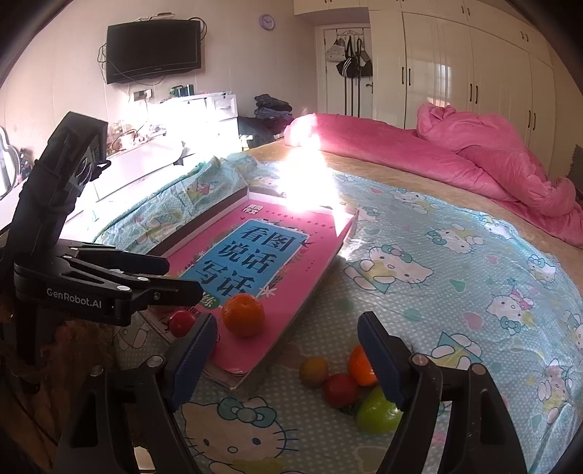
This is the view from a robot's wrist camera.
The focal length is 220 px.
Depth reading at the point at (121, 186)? 905 mm
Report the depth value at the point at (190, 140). 1212 mm
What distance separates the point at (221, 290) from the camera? 254 mm
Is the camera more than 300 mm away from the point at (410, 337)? no
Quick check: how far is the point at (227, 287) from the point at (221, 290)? 8 mm
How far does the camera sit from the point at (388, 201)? 436 mm
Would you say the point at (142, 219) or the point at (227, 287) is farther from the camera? the point at (142, 219)
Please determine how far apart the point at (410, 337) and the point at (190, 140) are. 1520 mm
